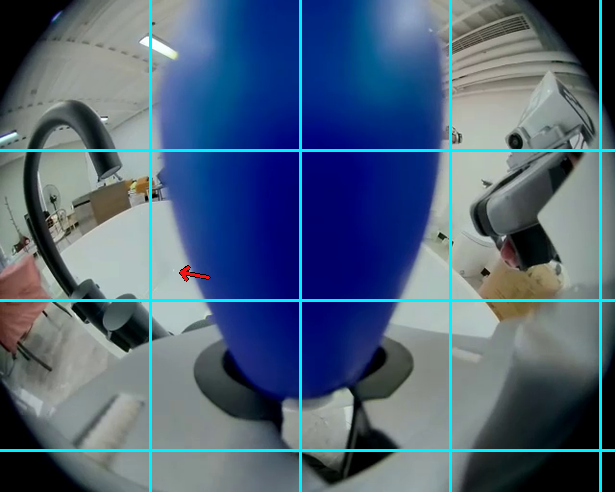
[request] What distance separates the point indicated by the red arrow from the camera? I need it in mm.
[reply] around 787mm
